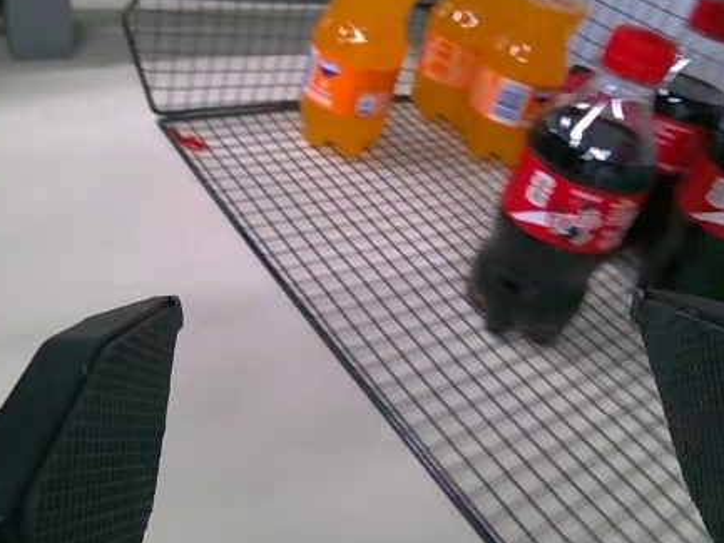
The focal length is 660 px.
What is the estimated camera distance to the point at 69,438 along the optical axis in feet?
0.209

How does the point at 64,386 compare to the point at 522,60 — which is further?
the point at 522,60

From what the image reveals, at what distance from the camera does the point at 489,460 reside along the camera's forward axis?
0.285 metres

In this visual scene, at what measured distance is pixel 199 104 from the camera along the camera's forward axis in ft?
1.524

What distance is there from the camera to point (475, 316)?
0.360m

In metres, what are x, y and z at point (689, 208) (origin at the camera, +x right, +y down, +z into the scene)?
(0.178, -0.034, 0.360)

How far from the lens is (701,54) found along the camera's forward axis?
0.376 metres

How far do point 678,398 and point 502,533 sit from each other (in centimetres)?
18.7

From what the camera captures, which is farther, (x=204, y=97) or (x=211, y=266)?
(x=204, y=97)

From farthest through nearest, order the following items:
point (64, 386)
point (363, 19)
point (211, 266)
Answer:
point (363, 19), point (211, 266), point (64, 386)

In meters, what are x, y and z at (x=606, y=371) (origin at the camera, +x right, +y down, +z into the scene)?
(0.130, 0.053, 0.352)

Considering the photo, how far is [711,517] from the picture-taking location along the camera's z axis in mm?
83

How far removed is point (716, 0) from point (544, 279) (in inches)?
7.62

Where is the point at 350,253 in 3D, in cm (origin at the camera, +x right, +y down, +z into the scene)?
(-0.6, -1.0, 37.5)

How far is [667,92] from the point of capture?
1.218 ft

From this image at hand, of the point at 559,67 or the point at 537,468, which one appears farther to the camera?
the point at 559,67

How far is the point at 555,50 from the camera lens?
1.475ft

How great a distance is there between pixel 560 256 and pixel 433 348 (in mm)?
76

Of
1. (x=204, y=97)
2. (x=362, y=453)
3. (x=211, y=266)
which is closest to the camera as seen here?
(x=362, y=453)

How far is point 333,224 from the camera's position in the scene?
39.2cm

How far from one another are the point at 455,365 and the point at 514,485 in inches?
2.70
